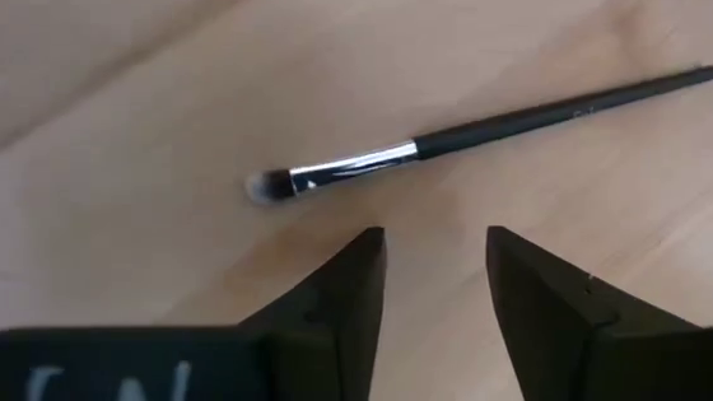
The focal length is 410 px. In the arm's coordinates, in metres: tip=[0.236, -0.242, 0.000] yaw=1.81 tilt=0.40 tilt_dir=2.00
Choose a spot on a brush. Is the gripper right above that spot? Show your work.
Brush: at (278, 185)
Where the gripper would land: (421, 234)
Offset right in the picture ≈ -0.038 m
Offset up in the picture ≈ 0.020 m
Picture right, in the arm's axes = (cos(yaw), sin(yaw)) = (cos(1.81), sin(1.81)) = (-0.237, 0.972)
Picture up, in the arm's axes = (-sin(yaw), cos(yaw)) = (-0.972, -0.237)
Move = offset right * picture right + offset up * picture up = -0.038 * (-0.237, 0.972) + 0.020 * (-0.972, -0.237) = (-0.010, -0.042) m
Goal = tip + move = (0.236, -0.242) + (-0.010, -0.042) = (0.226, -0.284) m
Distance to move = sqrt((-0.010)^2 + (-0.042)^2) = 0.043 m
Lined up (within 0.02 m)? 0.043 >= 0.02, so no
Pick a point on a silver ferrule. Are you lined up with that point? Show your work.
Silver ferrule: at (317, 176)
Where the gripper would land: (421, 234)
Offset right in the picture ≈ -0.029 m
Offset up in the picture ≈ 0.020 m
Picture right, in the arm's axes = (cos(yaw), sin(yaw)) = (cos(1.81), sin(1.81)) = (-0.237, 0.972)
Picture up, in the arm's axes = (-sin(yaw), cos(yaw)) = (-0.972, -0.237)
Move = offset right * picture right + offset up * picture up = -0.029 * (-0.237, 0.972) + 0.020 * (-0.972, -0.237) = (-0.013, -0.033) m
Goal = tip + move = (0.236, -0.242) + (-0.013, -0.033) = (0.223, -0.275) m
Distance to move = sqrt((-0.013)^2 + (-0.033)^2) = 0.035 m
Lined up (within 0.02 m)? 0.035 >= 0.02, so no
